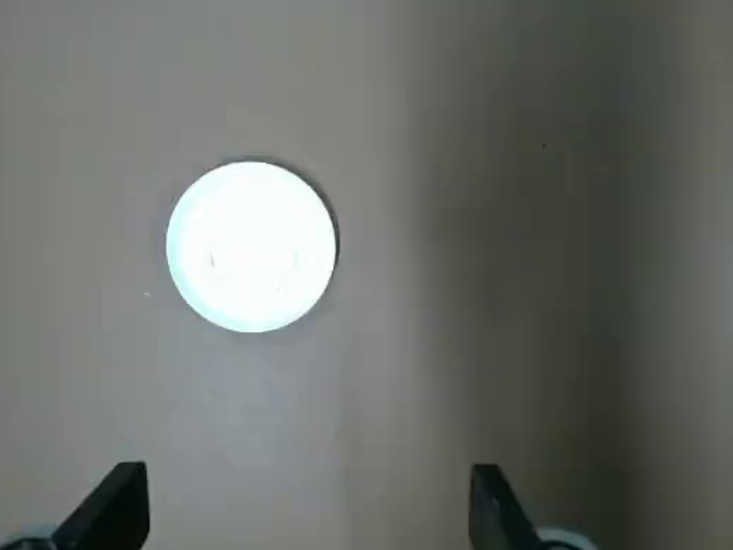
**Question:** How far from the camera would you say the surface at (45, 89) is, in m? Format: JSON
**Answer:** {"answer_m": 0.590}

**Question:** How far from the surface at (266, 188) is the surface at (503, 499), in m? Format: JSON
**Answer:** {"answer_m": 0.523}

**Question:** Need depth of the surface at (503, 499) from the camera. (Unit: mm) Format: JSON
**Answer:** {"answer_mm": 118}

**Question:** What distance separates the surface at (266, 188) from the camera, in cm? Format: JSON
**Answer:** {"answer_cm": 60.1}

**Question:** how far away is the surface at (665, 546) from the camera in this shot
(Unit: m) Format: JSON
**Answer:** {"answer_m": 0.648}

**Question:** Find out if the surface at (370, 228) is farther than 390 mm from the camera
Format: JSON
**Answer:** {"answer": true}

